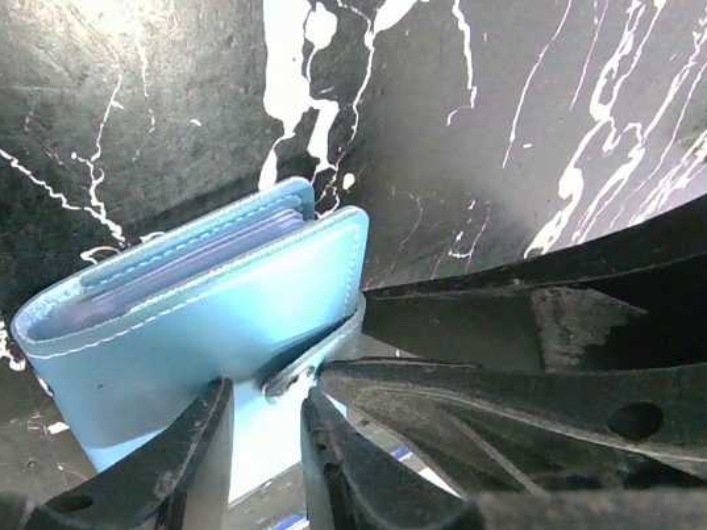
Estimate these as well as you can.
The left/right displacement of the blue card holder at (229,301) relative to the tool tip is 6 mm to the left.
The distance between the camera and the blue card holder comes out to 120 mm.
